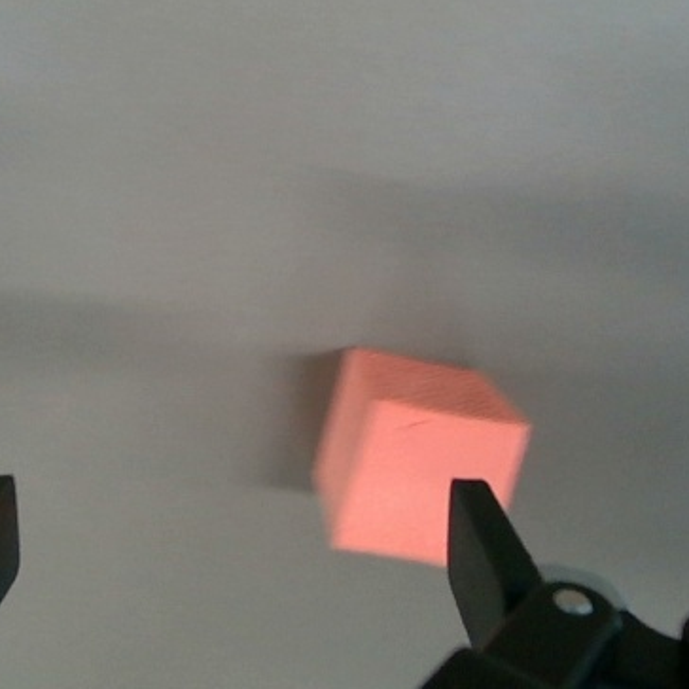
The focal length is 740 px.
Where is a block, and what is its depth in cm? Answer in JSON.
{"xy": [413, 424], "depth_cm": 26.6}
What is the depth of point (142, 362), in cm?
31.5
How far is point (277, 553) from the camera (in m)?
0.335
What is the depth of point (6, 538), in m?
0.146
